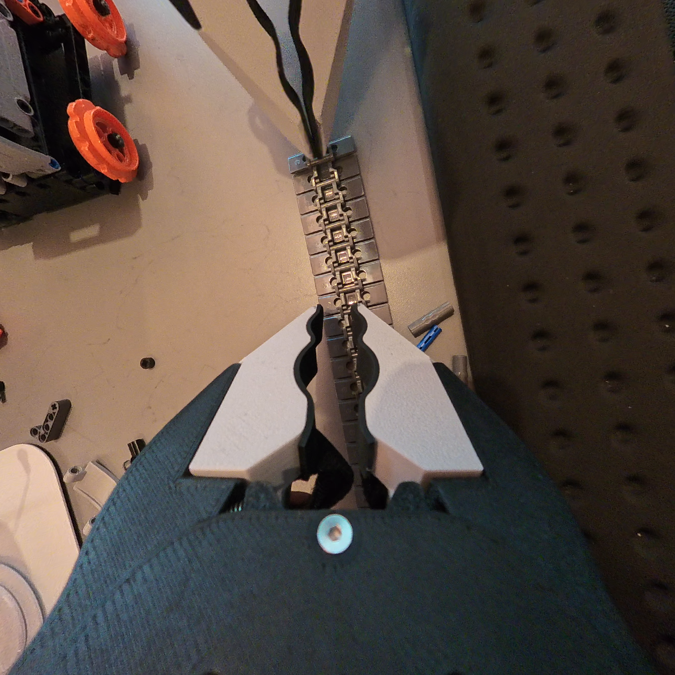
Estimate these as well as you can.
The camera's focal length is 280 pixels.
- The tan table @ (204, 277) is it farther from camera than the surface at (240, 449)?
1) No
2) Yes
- 2) Yes
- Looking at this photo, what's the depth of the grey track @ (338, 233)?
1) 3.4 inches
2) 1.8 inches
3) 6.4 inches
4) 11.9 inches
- 3) 6.4 inches
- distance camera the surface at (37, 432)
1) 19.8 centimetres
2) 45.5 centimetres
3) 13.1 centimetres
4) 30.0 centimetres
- 1) 19.8 centimetres
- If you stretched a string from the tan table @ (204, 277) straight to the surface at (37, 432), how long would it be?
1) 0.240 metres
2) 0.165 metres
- 2) 0.165 metres
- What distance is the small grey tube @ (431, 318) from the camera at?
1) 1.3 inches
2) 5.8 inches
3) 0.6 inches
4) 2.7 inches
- 2) 5.8 inches
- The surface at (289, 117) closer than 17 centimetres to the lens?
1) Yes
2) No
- 1) Yes
